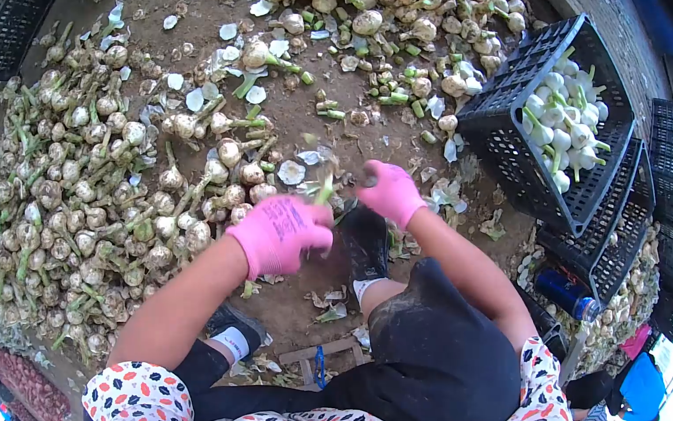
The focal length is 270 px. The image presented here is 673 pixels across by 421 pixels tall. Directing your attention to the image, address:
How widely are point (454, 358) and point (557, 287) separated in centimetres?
80.5

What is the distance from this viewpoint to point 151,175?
507mm

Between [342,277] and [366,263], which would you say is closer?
[366,263]

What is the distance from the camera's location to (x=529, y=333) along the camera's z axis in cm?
26.4

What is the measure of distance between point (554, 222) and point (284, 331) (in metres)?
0.708

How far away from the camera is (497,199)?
577mm

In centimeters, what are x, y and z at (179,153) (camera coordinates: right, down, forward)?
(-32.9, -12.9, 50.1)

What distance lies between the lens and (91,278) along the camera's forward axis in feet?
1.336

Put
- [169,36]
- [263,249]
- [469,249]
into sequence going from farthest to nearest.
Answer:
[169,36], [469,249], [263,249]

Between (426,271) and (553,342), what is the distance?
1.804ft

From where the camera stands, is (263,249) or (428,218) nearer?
(263,249)

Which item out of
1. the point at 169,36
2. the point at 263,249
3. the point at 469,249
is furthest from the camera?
the point at 169,36

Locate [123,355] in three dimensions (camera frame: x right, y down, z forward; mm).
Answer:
(-273, 182, 231)

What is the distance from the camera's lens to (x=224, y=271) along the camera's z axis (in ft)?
0.898

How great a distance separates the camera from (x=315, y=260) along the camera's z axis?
599 millimetres

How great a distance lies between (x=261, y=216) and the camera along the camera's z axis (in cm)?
30.1

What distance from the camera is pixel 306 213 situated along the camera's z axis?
309mm

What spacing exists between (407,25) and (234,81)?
1.244 ft

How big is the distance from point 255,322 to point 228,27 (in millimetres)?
684

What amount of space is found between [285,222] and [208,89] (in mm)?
371

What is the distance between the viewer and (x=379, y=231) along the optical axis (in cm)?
54.3

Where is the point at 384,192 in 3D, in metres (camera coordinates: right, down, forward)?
(0.072, -0.028, 0.406)

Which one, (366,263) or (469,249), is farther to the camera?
(366,263)
